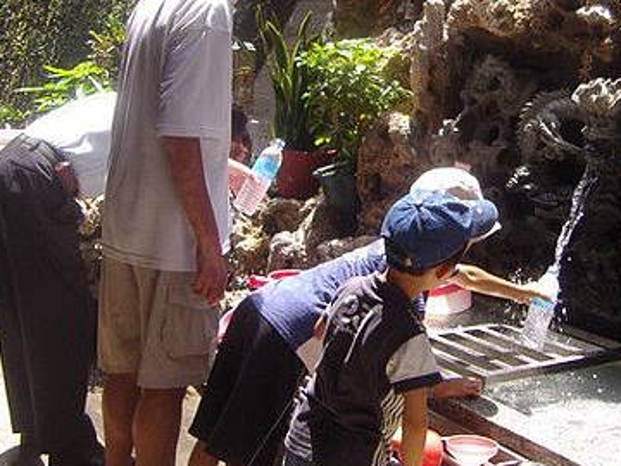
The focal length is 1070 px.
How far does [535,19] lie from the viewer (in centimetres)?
461

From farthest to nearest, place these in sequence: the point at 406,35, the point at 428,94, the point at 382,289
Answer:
1. the point at 406,35
2. the point at 428,94
3. the point at 382,289

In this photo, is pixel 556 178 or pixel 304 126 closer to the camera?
pixel 556 178

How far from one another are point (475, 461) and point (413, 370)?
83 centimetres

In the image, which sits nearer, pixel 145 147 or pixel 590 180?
pixel 145 147

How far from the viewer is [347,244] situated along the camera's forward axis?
17.8ft

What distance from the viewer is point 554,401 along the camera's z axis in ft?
12.4

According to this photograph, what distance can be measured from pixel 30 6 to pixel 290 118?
8019 millimetres

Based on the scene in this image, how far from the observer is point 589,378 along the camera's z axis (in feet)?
13.3

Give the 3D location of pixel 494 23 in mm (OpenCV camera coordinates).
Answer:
(829, -946, 4765)

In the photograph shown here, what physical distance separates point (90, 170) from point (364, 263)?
1.53 metres

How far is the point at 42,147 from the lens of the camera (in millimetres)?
4097

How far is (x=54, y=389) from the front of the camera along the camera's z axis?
4.18m

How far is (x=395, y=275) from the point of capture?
2711 mm

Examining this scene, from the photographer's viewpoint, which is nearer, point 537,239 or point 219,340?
point 219,340

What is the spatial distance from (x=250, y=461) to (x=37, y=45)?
11088 mm

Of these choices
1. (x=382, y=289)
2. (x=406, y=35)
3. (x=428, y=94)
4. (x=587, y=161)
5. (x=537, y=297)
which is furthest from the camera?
(x=406, y=35)

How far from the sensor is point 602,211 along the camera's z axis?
4431mm

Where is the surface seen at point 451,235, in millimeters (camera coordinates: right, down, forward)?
(346, 6, 2624)

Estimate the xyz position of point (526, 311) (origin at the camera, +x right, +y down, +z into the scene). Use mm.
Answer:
(933, 338, 4599)

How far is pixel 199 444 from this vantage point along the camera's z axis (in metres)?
3.31

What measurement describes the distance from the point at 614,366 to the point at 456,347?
65 centimetres

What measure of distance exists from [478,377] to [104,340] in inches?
50.5
